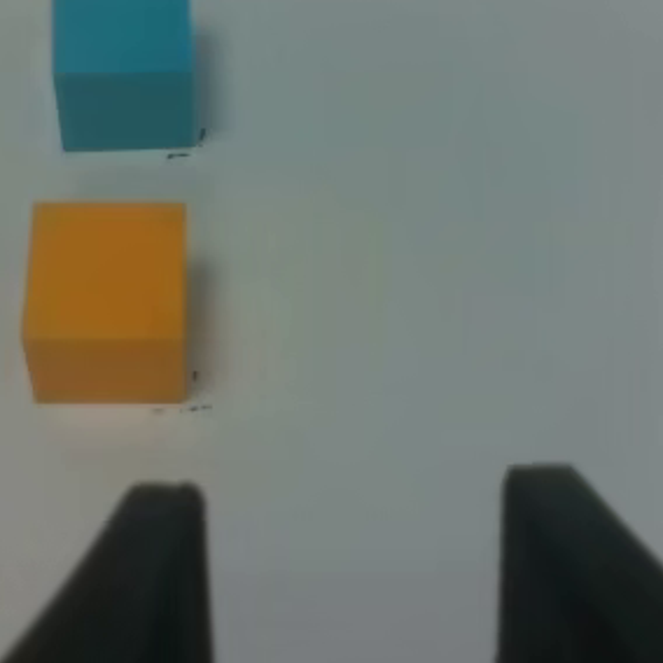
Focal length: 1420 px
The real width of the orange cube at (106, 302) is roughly 4.1 cm.
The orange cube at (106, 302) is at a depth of 36.1 cm.
